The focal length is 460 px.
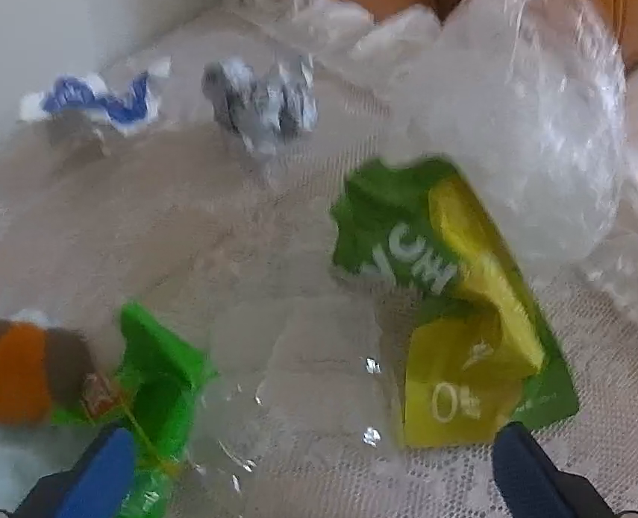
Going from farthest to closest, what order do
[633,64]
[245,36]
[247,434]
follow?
1. [633,64]
2. [245,36]
3. [247,434]

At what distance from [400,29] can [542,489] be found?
29.7 centimetres

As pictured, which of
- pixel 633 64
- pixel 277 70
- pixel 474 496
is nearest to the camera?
pixel 474 496

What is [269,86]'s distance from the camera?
0.23 metres

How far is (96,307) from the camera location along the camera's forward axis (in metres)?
0.23

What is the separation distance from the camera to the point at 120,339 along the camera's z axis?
8.38 inches

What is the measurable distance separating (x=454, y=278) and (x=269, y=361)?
86mm

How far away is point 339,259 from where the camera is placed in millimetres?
175

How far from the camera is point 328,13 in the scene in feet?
1.09

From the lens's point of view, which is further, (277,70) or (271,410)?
(277,70)

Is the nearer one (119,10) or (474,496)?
(474,496)

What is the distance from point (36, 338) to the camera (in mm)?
169

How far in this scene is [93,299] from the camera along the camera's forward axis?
0.23m

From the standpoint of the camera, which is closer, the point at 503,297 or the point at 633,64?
the point at 503,297

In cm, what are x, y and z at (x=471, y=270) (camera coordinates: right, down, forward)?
(5.1, 0.3, 14.7)

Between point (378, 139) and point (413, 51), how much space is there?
0.258ft

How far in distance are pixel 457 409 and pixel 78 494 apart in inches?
4.84

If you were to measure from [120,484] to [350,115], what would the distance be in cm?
23.0

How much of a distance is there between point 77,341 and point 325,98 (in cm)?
20.1

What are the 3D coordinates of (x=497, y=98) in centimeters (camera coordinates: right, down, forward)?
(6.4, -5.9, 15.0)

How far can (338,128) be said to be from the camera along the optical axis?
260 mm

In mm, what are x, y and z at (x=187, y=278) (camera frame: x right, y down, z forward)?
(-65, 9, 224)

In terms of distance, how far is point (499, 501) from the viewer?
13.8 cm
